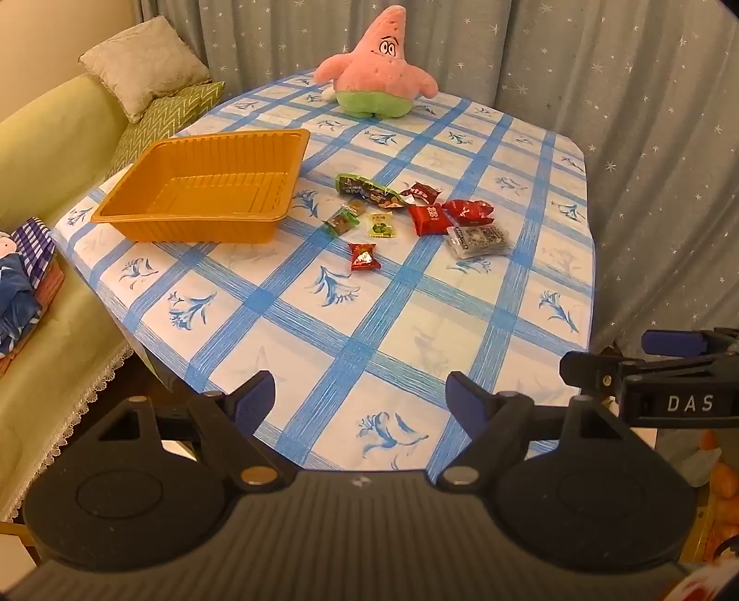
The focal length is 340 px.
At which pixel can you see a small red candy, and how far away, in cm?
[364,257], 38.1 cm

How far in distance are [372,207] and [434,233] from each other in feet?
0.310

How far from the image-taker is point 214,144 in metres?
0.473

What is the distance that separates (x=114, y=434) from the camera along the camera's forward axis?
0.222ft

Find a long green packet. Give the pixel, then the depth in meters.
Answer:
(367, 188), 0.450 meters

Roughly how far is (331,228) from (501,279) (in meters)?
0.218

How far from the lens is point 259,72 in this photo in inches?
41.90

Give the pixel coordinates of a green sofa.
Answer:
(42, 153)

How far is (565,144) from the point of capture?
26.67 inches

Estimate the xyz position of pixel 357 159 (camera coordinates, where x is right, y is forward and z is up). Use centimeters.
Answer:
(-0.6, 54.5, 22.3)

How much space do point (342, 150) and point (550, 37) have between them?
657mm

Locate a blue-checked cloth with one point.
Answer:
(370, 333)

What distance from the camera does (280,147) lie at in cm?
47.9

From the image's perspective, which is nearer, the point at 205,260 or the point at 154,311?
the point at 154,311

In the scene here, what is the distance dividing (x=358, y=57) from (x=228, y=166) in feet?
1.084

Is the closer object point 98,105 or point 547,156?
point 547,156

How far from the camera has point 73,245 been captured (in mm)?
400

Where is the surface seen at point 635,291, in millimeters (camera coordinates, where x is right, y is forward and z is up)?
(935, 896, 4)

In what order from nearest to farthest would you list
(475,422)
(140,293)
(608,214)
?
(475,422) < (140,293) < (608,214)

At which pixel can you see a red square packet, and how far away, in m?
(431, 218), 0.416 m

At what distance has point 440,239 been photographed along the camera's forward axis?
43.1 cm

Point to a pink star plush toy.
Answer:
[379,70]

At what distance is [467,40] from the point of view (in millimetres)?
664
